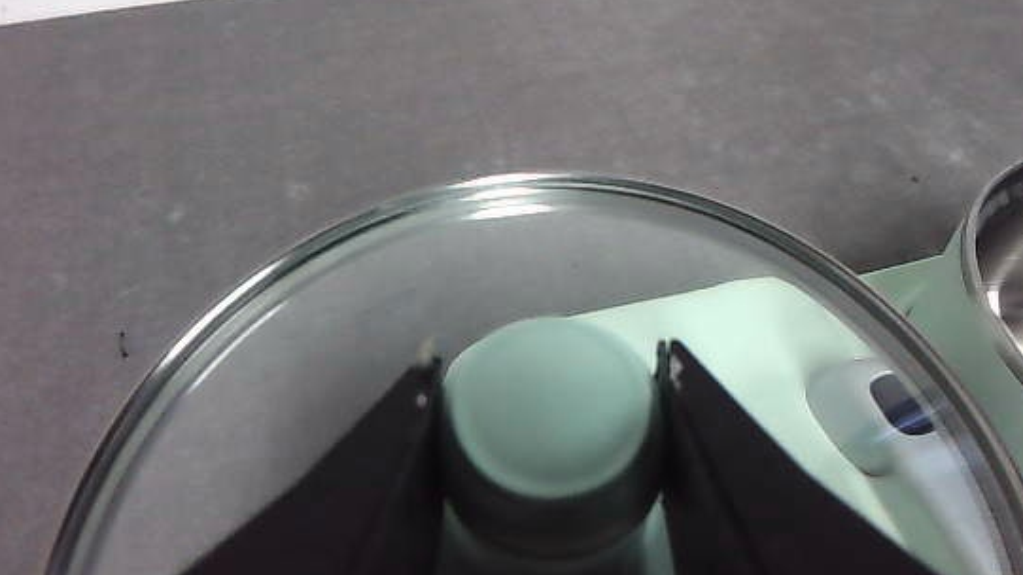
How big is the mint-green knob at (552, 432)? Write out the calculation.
Real size ≈ 3.0 cm
Endpoints: (552, 318), (552, 557)
Apparent size = 557 - 318 = 239 px
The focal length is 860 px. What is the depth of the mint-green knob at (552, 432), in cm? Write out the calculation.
Depth = focal length × real size / apparent size = 860 × 3.0 / 239 = 10.8 cm
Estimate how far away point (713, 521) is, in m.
0.088
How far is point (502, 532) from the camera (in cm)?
10.4
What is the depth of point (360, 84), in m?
0.560
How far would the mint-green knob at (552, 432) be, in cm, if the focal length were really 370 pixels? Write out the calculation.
Depth = focal length × real size / apparent size = 370 × 3.0 / 239 = 4.6 cm
